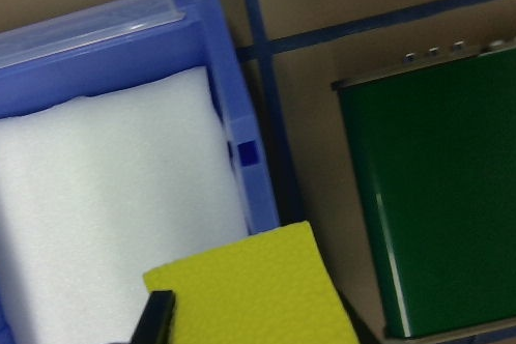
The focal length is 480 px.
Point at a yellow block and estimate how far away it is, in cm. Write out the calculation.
Location: (261, 309)
Edge pixels: (174, 325), (342, 306)
Size in the image = sqrt((342 - 174)^2 + (325 - 306)^2) = 169 px
Real size ≈ 4.6 cm
Depth = focal length * real size / size in the image = 480 * 4.6 / 169 = 13.1 cm
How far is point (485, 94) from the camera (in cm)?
26.0
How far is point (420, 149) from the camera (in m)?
0.263
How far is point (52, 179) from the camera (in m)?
0.319
